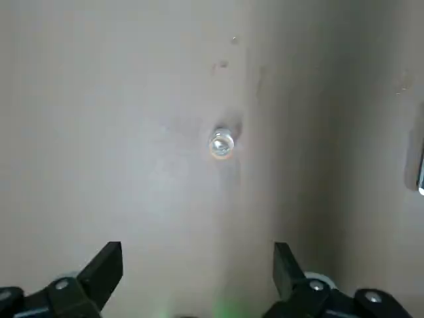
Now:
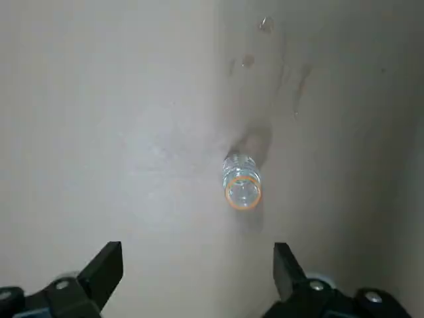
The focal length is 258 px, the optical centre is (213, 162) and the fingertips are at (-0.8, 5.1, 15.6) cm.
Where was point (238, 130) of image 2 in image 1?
[219, 113]
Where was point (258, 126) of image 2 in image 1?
[233, 109]
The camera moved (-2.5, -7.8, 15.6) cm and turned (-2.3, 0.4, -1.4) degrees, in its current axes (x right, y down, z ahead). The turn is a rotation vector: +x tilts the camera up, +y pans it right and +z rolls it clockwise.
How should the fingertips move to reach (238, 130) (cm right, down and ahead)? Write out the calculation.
Match in image 1: (219, 113)
Lens distortion: small
Corrected for the turn = (219, 113) rotated by (2.3, -0.4, 1.4) degrees = (219, 102)
Parallax in y = 102 - 130 = -28 px
Pixels from centre = 102 - 162 = -60 px
Depth = (focal length * move down - pixels from centre * move ahead) / parallax = (258 * (-7.8) - (-60) * 15.6) / (-28) = (-2012.4 - (-936)) / (-28) = -1076.4 / (-28) = 38.4 cm
Right of the camera = (x - centre x) * depth / focal length = (238 - 213) * 38.4 / 258 = 3.7 cm
Down from the camera = (y - centre y) * depth / focal length = (130 - 162) * 38.4 / 258 = -4.8 cm
Offset = (right, down, depth) - fingertips = (3.7, -4.8, 38.4) - (-0.8, 5.1, 15.6) = (4.5, -9.9, 22.8) cm
Between the fingers? no
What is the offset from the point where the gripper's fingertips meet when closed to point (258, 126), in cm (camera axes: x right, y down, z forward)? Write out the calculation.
Match in image 1: (233, 109)
Lens distortion: small
Corrected for the turn = (233, 109) rotated by (2.3, -0.4, 1.4) degrees = (233, 99)
Parallax in y = 99 - 126 = -27 px
Pixels from centre = 99 - 162 = -63 px
Depth = (focal length * move down - pixels from centre * move ahead) / parallax = (258 * (-7.8) - (-63) * 15.6) / (-27) = (-2012.4 - (-982.8)) / (-27) = -1029.6 / (-27) = 38.1 cm
Right of the camera = (x - centre x) * depth / focal length = (258 - 213) * 38.1 / 258 = 6.6 cm
Down from the camera = (y - centre y) * depth / focal length = (126 - 162) * 38.1 / 258 = -5.3 cm
Offset = (right, down, depth) - fingertips = (6.6, -5.3, 38.1) - (-0.8, 5.1, 15.6) = (7.4, -10.4, 22.5) cm
Between the fingers? no
